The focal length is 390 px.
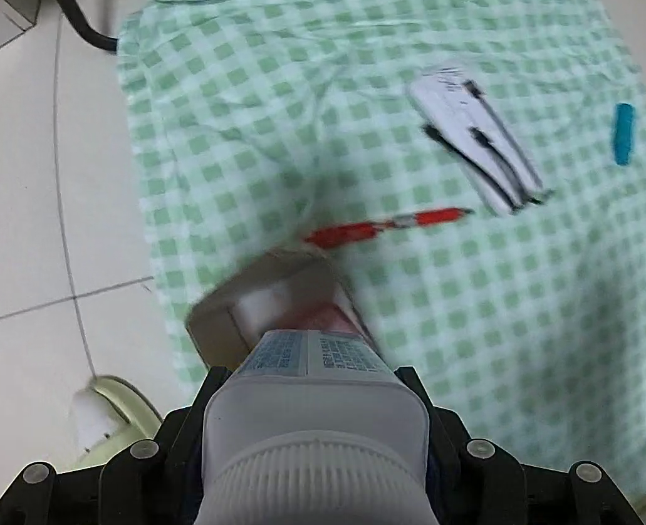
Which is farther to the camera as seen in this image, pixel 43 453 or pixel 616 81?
pixel 616 81

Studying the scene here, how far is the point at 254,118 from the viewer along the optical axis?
1.000ft

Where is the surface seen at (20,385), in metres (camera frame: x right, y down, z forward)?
(-0.309, 0.123, 0.289)

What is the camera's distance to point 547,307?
317mm

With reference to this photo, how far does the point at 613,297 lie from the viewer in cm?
32.1

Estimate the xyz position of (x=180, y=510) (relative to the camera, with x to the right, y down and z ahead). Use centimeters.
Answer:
(-2.9, 5.1, 6.4)

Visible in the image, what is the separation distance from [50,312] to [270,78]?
0.967 feet

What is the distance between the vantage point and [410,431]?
0.08 meters

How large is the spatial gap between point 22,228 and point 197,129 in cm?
20.5

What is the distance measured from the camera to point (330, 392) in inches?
3.17

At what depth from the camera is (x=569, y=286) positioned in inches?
12.52

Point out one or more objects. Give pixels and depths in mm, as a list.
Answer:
- cardboard box [269, 304]: 292 mm
- white bottle [313, 492]: 55 mm

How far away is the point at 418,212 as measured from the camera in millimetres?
313

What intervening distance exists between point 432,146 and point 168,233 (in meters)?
0.23

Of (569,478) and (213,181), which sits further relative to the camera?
(213,181)

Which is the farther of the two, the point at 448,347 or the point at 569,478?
the point at 448,347

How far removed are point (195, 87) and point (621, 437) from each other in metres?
0.59

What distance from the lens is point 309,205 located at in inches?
12.06
